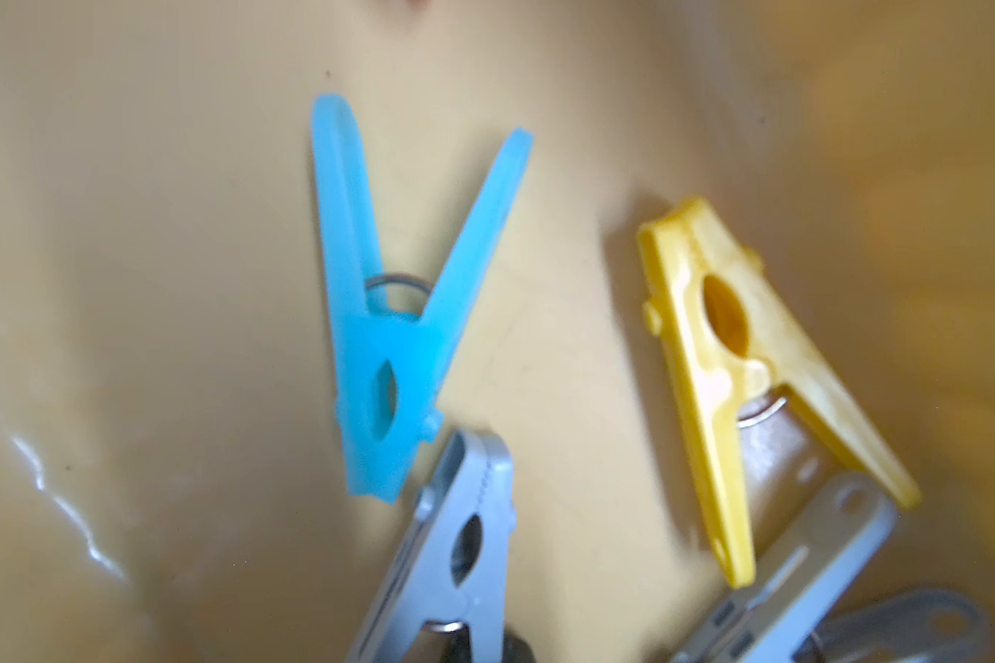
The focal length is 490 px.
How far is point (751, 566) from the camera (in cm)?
8.0
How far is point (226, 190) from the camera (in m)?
0.08
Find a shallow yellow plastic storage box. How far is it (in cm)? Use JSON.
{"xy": [89, 554], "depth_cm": 9.1}
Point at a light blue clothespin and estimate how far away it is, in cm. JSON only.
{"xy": [392, 350], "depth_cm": 7.4}
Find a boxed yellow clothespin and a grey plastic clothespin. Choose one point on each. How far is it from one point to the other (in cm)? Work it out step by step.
Boxed yellow clothespin: at (739, 350), depth ≈ 7.3 cm
Grey plastic clothespin: at (446, 582), depth ≈ 8.0 cm
Offset across the image ≈ 5.6 cm
Depth offset = 8.0 - 7.3 = 0.7 cm
Straight-line distance = √(offset across the image² + depth offset²) = √(5.6² + 0.7²) = 5.6 cm
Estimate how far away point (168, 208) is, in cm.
8.0
